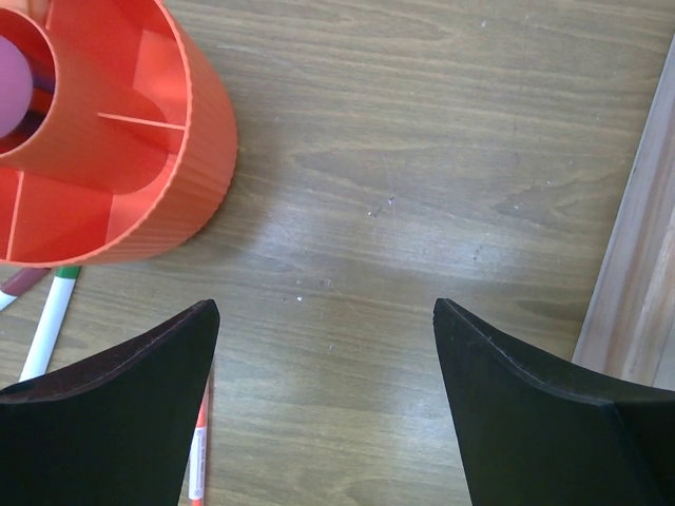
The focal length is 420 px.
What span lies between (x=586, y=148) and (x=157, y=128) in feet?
0.830

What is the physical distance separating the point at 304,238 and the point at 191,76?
12.3cm

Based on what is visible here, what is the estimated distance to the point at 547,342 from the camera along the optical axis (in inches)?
10.42

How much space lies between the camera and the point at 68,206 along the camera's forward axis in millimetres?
222

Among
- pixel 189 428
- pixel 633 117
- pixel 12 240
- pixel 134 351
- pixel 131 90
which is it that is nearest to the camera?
pixel 134 351

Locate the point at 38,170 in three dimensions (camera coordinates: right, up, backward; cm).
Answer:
(-13.5, 3.8, -18.4)

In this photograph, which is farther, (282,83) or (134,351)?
(282,83)

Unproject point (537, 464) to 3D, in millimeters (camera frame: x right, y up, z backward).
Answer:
(34, -36, -70)

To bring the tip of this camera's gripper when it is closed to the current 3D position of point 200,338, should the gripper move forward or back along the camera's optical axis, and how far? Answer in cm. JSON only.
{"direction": "back", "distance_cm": 1.8}

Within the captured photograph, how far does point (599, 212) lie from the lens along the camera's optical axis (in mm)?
262

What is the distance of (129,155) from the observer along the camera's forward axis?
218 millimetres

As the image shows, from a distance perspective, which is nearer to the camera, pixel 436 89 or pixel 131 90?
pixel 131 90

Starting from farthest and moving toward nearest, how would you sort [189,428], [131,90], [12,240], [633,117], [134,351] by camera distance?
[633,117]
[131,90]
[12,240]
[189,428]
[134,351]

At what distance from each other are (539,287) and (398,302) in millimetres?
91

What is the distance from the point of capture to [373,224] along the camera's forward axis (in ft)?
0.892

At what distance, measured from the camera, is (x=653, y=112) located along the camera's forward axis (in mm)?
255

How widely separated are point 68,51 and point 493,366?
0.644 ft

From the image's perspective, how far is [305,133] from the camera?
27.5cm

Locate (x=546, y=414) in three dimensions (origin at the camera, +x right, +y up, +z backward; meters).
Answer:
(0.034, -0.026, -0.067)

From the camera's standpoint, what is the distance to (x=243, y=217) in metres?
0.278

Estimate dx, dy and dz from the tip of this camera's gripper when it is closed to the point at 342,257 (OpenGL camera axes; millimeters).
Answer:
(7, 18, -124)

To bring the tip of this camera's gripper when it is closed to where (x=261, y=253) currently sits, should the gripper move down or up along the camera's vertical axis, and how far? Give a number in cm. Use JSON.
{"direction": "up", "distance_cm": 2.1}

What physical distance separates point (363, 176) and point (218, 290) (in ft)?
0.404

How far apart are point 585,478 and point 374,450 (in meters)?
0.234

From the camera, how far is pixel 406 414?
0.271 meters

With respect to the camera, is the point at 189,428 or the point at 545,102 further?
the point at 545,102

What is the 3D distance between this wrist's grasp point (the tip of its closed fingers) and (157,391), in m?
0.064
